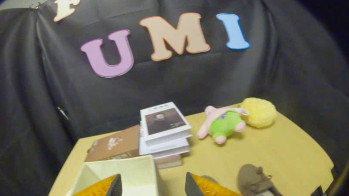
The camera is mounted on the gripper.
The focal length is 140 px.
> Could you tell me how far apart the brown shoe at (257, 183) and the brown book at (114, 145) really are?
20.9 inches
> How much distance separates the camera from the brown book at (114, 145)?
19.9 inches
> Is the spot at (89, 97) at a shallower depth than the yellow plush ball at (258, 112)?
no
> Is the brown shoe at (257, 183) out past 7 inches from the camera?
yes
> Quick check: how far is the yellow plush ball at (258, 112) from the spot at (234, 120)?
6.3 inches
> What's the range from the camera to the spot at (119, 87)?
32.9 inches
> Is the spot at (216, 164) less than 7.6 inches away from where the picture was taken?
no
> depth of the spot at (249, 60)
33.7 inches
